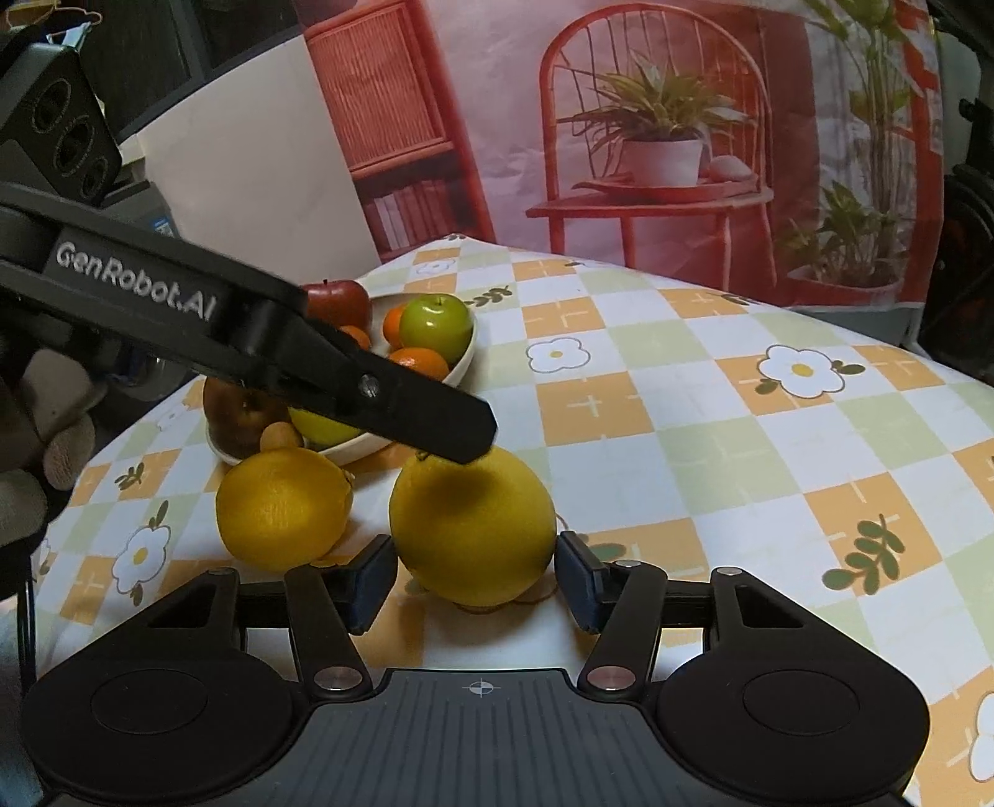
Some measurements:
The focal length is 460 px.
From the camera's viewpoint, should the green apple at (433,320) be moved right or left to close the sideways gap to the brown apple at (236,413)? left
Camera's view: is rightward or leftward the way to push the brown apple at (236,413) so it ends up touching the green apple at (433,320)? rightward
